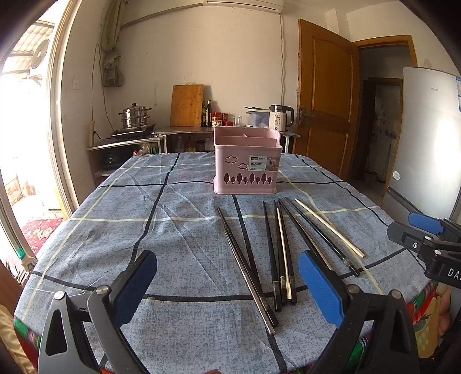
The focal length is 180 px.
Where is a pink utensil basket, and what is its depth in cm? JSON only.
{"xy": [248, 153], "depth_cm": 35.8}
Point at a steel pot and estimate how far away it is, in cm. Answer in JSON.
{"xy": [135, 116], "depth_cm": 123.3}
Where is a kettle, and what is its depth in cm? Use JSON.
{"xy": [277, 116], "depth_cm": 127.1}
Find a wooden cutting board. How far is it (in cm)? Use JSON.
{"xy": [188, 96], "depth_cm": 145.8}
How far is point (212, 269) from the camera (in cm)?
21.2
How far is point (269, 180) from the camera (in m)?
0.398
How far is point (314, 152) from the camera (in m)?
1.554
